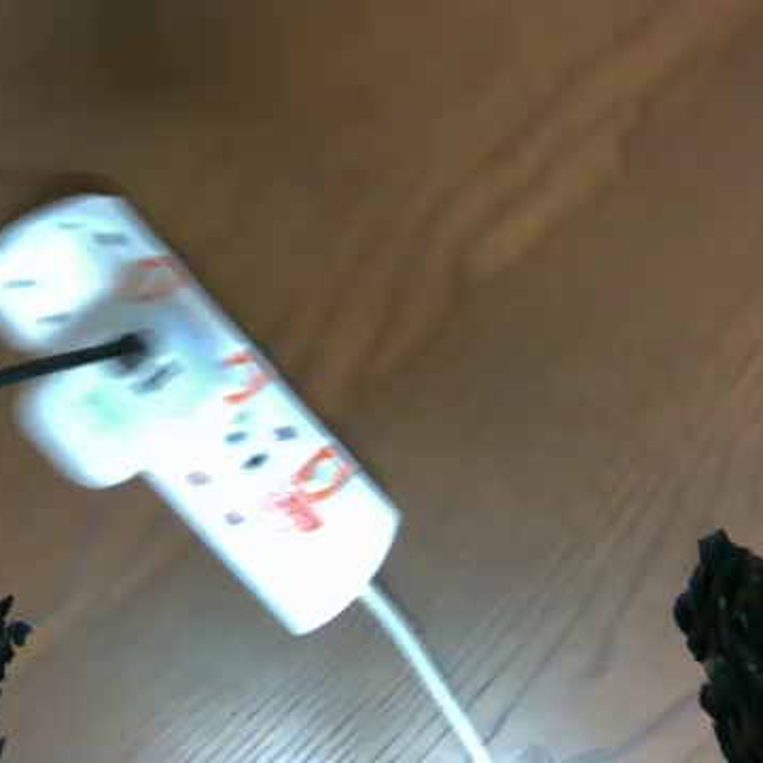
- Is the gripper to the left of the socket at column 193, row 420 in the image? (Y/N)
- N
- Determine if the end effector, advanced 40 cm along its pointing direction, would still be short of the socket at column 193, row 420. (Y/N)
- N
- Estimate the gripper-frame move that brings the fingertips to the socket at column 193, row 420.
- left by 5.1 cm / down by 6.0 cm / forward by 17.5 cm
